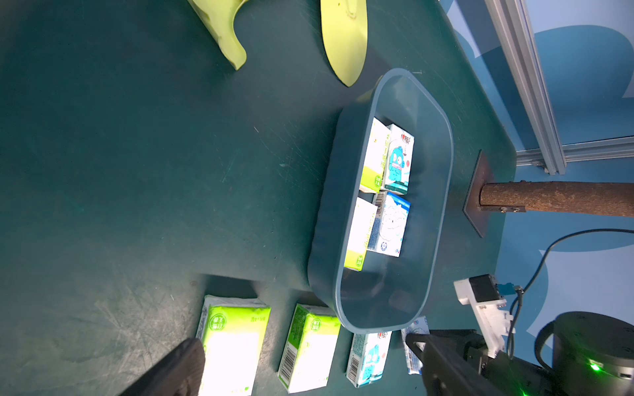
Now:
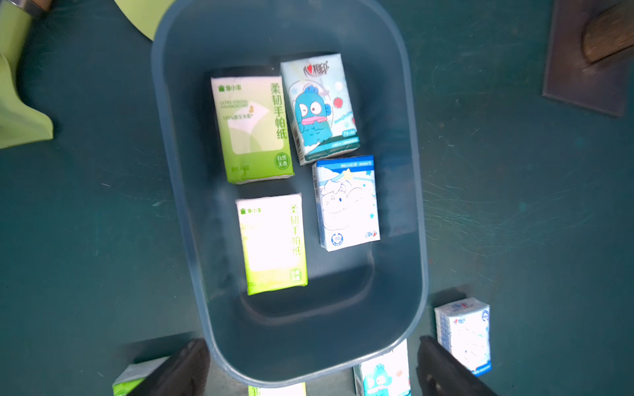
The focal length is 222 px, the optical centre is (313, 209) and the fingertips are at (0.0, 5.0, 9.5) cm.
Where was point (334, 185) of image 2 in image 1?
[392, 211]
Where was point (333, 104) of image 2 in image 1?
[405, 163]
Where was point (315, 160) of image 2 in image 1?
[387, 190]
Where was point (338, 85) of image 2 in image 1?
[409, 154]
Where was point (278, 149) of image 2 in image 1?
[379, 173]
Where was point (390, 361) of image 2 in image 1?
[381, 344]
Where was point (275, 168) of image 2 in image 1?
[374, 184]
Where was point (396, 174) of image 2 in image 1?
[417, 220]
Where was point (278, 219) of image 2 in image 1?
[366, 218]
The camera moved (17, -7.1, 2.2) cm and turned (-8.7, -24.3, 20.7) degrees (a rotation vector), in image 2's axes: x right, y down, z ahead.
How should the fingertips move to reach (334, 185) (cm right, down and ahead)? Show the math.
Same point in image 1: (392, 211)
Lens distortion: small
Without the rotation = (392, 211) rotated by (8.7, 24.3, -20.7) degrees = (514, 114)
Shift in x = 514 - 334 = 180 px
Pixels from centre = 514 - 313 = 201 px
Depth = (focal length · move right - pixels from centre · move ahead) / shift = (222 · 17 - 201 · 2.2) / 180 = (3774 - 442.2) / 180 = 3331.8 / 180 = 18.5 cm
Right of the camera = (x - centre x) · depth / focal length = (334 - 313) · 18.5 / 222 = 1.8 cm
Down from the camera = (y - centre y) · depth / focal length = (185 - 209) · 18.5 / 222 = -2.0 cm
From the fingertips = (right, down, depth) - fingertips = (1.8, -2.0, 18.5) - (0.0, 5.0, 9.5) = (1.8, -7.0, 9.0) cm
Is that point where the fingertips would close? no
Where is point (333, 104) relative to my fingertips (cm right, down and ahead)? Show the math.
Same point in image 1: (405, 163)
Lens distortion: small
Without the rotation = (405, 163) rotated by (8.7, 24.3, -20.7) degrees = (516, 41)
Shift in x = 516 - 333 = 183 px
Pixels from centre = 516 - 313 = 203 px
Depth = (focal length · move right - pixels from centre · move ahead) / shift = (222 · 17 - 203 · 2.2) / 183 = (3774 - 446.6) / 183 = 3327.4 / 183 = 18.2 cm
Right of the camera ≈ 1.6 cm
Down from the camera ≈ -8.0 cm
From the fingertips = (right, down, depth) - fingertips = (1.6, -8.0, 18.2) - (0.0, 5.0, 9.5) = (1.6, -13.0, 8.7) cm
Is that point where the fingertips would close? no
